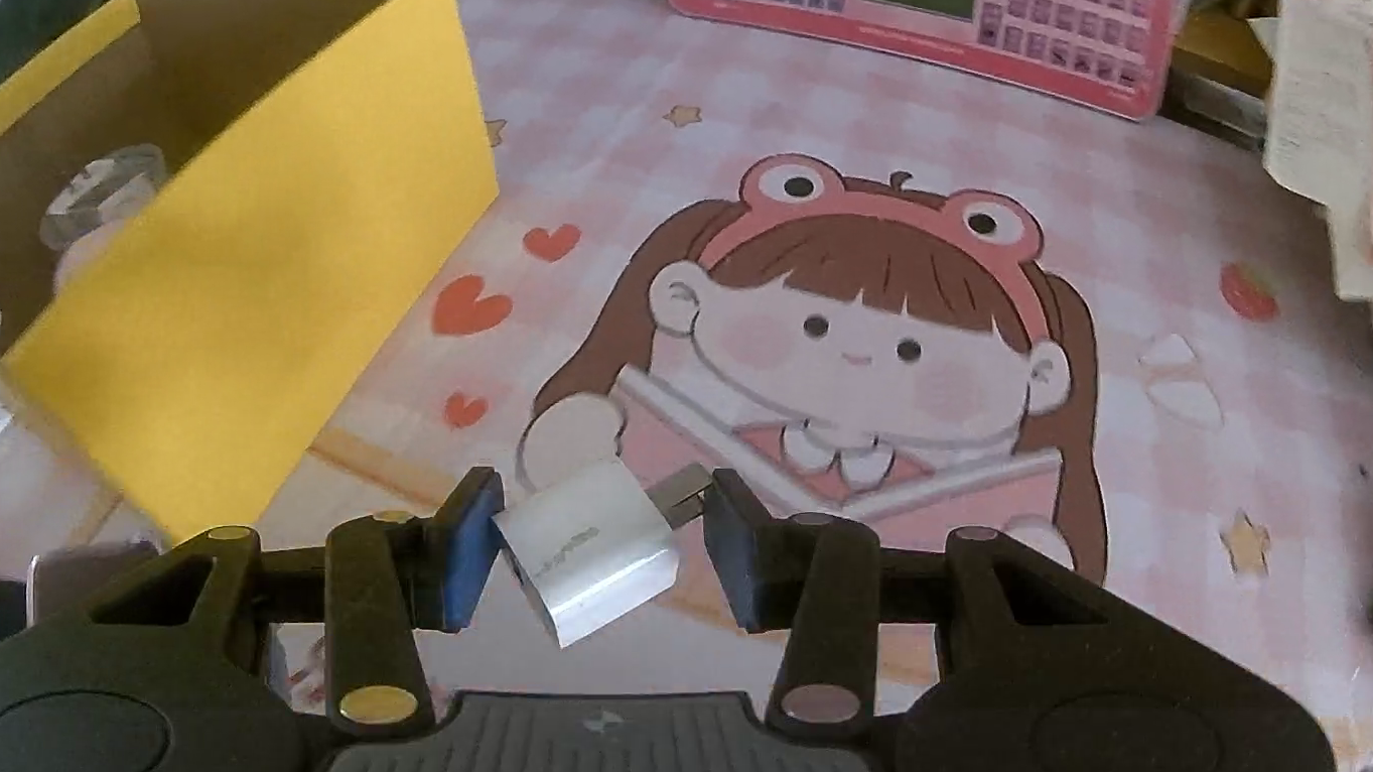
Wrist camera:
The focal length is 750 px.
From the image, the width of the white charger plug @ (587,548) is estimated at 2.7 centimetres.
Measured point to point, the white charger plug @ (587,548) and the yellow box @ (260,262) are 15.8 centimetres apart.
The yellow box @ (260,262) sits 22.4 centimetres from the camera.
The depth of the white charger plug @ (587,548) is 12.0 centimetres.
